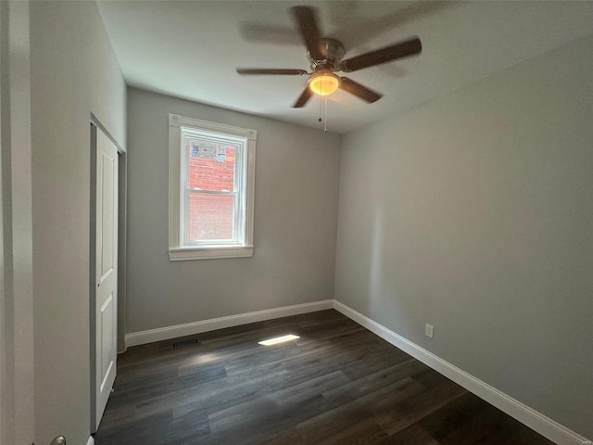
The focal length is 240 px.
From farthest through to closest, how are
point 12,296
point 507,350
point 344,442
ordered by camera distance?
point 507,350, point 344,442, point 12,296

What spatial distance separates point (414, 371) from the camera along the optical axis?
2.21 metres

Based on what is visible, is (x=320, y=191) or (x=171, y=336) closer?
(x=171, y=336)

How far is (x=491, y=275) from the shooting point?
1.88 m

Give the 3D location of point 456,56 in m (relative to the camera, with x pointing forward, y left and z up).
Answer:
(1.68, -1.13, 1.18)

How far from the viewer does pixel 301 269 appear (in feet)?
10.9

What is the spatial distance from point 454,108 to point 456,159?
1.51 ft

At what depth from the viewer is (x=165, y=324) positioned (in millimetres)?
2562

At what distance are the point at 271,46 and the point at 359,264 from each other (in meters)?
2.53

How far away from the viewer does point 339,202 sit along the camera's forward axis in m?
3.49

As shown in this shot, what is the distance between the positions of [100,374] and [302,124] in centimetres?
310

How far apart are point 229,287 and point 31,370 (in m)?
2.40

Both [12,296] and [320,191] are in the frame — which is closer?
[12,296]

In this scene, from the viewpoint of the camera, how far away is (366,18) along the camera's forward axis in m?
1.39

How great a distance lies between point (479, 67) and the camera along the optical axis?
5.89 ft

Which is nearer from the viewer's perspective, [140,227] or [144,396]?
[144,396]

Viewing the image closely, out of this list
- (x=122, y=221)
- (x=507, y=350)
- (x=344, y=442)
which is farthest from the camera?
(x=122, y=221)

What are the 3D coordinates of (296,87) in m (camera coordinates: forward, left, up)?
(2.18, 0.00, 1.23)

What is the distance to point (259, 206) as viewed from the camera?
2.98 meters

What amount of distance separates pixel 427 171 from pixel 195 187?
2.48 meters

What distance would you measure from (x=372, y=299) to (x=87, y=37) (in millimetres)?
3262

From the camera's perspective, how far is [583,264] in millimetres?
1460

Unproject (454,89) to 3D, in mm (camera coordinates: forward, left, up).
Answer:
(2105, -1399, 1177)
